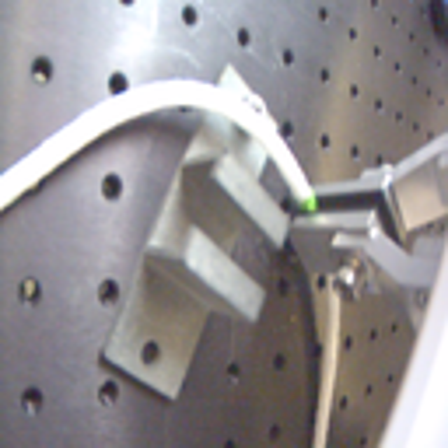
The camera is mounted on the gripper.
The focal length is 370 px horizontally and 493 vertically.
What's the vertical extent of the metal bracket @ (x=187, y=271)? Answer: 2.9 centimeters
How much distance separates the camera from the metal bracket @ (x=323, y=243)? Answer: 12.3 centimeters
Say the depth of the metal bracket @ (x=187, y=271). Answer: 9.9 centimeters
